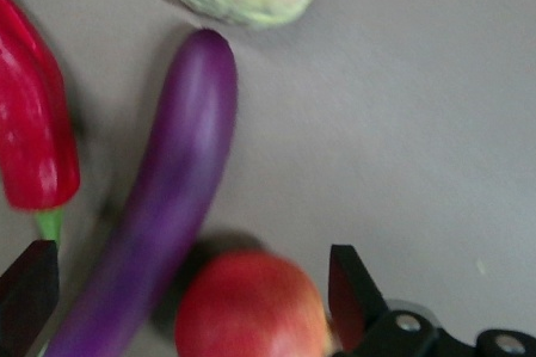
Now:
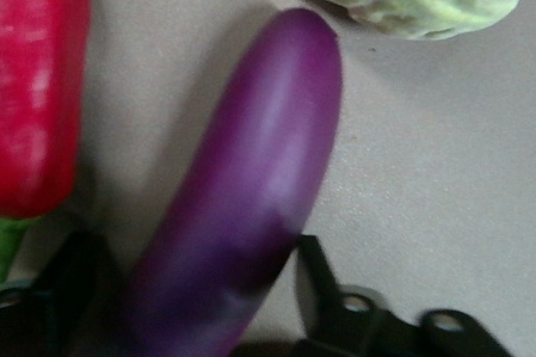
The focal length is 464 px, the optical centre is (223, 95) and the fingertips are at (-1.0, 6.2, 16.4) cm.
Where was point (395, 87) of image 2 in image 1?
[269, 55]
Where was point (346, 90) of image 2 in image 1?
[238, 67]
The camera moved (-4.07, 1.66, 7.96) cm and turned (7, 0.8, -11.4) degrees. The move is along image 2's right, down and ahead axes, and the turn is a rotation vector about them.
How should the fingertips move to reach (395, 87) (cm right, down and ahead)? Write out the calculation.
Match in image 1: (269, 55)
Lens distortion: small
With the camera's turn undone = (269, 55) rotated by (-7, -0.8, 11.4) degrees = (264, 121)
Shift in x = 264 - 395 = -131 px
Pixels from centre = 264 - 223 = 41 px
Depth = (focal length * move right - pixels from centre * move ahead) / shift = (464 * (-4.07) - 41 * 7.96) / (-131) = (-1888.48 - 326.36) / (-131) = -2214.84 / (-131) = 16.9 cm
Right of the camera = (x - centre x) * depth / focal length = (395 - 223) * 16.9 / 464 = 6.3 cm
Down from the camera = (y - centre y) * depth / focal length = (87 - 95) * 16.9 / 464 = -0.3 cm
From the fingertips = (right, down, depth) - fingertips = (6.3, -0.3, 16.9) - (-1.0, 6.2, 16.4) = (7.3, -6.5, 0.5) cm
Would the fingertips close on that exact spot? no
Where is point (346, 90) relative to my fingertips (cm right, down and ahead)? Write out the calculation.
Match in image 1: (238, 67)
Lens distortion: small
With the camera's turn undone = (238, 67) rotated by (-7, -0.8, 11.4) degrees = (231, 126)
Shift in x = 231 - 346 = -115 px
Pixels from centre = 231 - 223 = 8 px
Depth = (focal length * move right - pixels from centre * move ahead) / shift = (464 * (-4.07) - 8 * 7.96) / (-115) = (-1888.48 - 63.68) / (-115) = -1952.16 / (-115) = 17.0 cm
Right of the camera = (x - centre x) * depth / focal length = (346 - 223) * 17.0 / 464 = 4.5 cm
Down from the camera = (y - centre y) * depth / focal length = (90 - 95) * 17.0 / 464 = -0.2 cm
From the fingertips = (right, down, depth) - fingertips = (4.5, -0.2, 17.0) - (-1.0, 6.2, 16.4) = (5.5, -6.4, 0.6) cm
Would the fingertips close on that exact spot? no
